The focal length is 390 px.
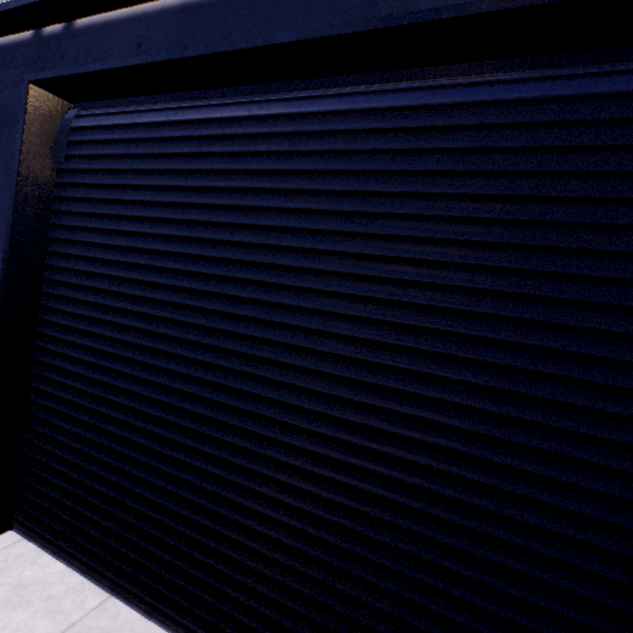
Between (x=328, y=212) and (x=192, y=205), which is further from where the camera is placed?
(x=192, y=205)

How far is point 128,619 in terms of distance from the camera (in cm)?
331

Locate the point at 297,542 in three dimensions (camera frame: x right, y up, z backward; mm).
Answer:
(-133, -1532, -2781)

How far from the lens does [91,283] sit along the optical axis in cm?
356

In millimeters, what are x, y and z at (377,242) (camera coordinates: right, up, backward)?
(394, 483, -2492)

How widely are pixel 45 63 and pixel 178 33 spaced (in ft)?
5.18

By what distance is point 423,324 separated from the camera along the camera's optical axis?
7.87ft

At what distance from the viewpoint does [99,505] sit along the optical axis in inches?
140

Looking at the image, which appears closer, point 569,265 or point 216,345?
point 569,265

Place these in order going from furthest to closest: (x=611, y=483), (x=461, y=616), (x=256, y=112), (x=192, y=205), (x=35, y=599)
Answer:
(x=35, y=599) > (x=192, y=205) > (x=256, y=112) > (x=461, y=616) > (x=611, y=483)

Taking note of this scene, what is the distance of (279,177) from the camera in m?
2.76

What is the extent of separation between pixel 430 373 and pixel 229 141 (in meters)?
2.24

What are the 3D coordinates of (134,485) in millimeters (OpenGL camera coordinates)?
(-1547, -1415, -3384)

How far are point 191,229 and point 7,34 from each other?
2876 millimetres

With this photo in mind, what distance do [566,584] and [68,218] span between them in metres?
4.64

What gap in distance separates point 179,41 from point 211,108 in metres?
0.49

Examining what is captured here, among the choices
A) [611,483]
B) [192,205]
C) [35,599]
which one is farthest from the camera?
[35,599]

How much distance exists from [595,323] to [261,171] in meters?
2.30

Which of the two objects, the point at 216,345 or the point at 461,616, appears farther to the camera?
the point at 216,345

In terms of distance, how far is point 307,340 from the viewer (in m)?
2.71

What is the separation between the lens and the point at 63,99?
3668mm

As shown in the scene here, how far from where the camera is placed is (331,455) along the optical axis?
2663 mm

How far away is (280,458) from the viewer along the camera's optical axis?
9.24 feet
